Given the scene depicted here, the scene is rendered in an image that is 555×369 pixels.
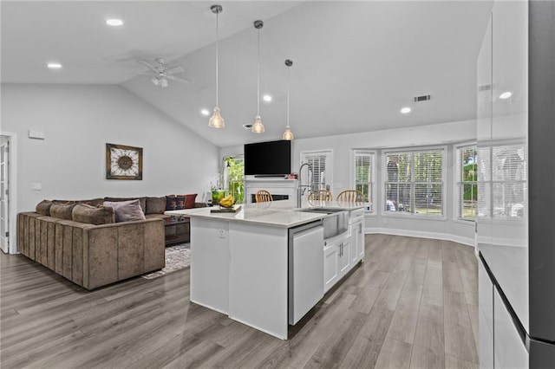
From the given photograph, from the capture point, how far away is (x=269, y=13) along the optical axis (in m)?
3.40

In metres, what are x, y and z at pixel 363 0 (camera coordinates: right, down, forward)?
(0.99, -2.12, 3.14)

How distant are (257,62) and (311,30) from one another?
1185mm

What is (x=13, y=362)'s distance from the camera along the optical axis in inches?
70.3

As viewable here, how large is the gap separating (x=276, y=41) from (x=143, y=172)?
437cm

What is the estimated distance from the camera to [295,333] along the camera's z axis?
213cm

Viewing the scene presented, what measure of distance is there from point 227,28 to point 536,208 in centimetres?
389

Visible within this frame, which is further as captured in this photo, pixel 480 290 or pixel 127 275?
pixel 127 275

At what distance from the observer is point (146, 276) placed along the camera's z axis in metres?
3.43

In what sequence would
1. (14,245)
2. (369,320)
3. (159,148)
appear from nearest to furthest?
(369,320) < (14,245) < (159,148)

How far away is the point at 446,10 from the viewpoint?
3082 mm

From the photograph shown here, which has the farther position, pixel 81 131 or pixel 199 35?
pixel 81 131

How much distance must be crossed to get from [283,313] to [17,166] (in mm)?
5225

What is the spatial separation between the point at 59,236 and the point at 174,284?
1571 mm

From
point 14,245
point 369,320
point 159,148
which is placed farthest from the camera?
point 159,148

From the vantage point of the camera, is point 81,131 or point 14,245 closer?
point 14,245

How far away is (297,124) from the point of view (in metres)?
6.38

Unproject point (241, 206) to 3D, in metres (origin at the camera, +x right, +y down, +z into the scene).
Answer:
(-0.44, 0.27, 3.33)

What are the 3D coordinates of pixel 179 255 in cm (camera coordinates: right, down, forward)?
(-159, 116, 442)

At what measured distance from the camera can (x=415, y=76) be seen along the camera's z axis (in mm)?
4219

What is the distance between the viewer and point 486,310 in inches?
44.5

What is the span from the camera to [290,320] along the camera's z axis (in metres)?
2.12

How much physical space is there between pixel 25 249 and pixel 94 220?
88.3 inches
